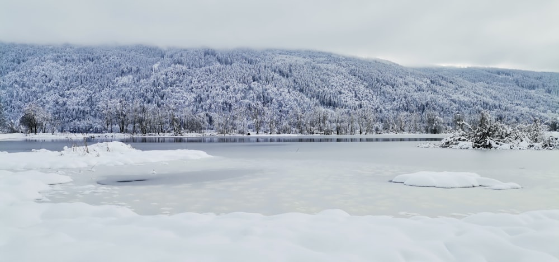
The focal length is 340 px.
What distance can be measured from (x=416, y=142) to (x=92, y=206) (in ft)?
179

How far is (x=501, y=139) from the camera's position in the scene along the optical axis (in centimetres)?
3359

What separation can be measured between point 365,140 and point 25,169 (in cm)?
6051

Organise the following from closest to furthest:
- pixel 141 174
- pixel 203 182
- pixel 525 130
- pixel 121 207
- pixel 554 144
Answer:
pixel 121 207 → pixel 203 182 → pixel 141 174 → pixel 554 144 → pixel 525 130

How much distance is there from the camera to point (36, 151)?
23.8 m

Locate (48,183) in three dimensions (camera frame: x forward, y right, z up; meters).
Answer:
(11.71, -7.94, -1.82)

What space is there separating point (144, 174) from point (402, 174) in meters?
10.9

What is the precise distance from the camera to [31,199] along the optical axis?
8820 mm

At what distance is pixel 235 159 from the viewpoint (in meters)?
22.9

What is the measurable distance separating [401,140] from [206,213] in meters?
63.3

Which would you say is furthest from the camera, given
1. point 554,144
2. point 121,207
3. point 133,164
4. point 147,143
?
point 147,143

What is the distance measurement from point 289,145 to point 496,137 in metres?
22.6

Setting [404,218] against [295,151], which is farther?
[295,151]

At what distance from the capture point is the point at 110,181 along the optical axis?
42.2 feet

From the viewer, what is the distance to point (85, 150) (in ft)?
69.9

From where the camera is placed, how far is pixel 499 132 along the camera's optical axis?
34.2m

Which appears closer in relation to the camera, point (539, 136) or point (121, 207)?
point (121, 207)

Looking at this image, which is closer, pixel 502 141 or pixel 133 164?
pixel 133 164

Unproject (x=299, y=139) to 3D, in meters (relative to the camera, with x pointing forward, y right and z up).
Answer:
(78.12, 4.68, -1.86)

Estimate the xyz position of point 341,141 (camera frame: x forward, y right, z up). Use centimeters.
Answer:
(6169, 1120, -187)

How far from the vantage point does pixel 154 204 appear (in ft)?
28.0

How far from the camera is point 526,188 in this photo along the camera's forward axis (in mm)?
10680

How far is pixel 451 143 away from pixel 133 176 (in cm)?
3268
